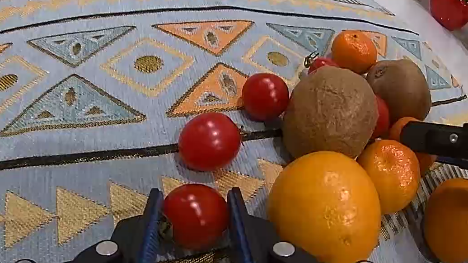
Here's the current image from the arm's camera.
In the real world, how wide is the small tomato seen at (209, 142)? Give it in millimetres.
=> 30 millimetres
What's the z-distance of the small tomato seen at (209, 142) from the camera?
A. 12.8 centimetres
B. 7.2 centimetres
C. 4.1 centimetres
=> A.
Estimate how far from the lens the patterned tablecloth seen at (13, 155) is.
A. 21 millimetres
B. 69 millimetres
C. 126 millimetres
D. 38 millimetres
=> C.
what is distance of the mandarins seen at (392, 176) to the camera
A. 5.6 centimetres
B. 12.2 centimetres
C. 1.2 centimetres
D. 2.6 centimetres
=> B.
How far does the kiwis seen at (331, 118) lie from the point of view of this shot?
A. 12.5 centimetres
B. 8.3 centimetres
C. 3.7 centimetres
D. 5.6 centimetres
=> A.
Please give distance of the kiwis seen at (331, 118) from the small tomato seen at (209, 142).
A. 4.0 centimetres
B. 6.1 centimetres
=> B.
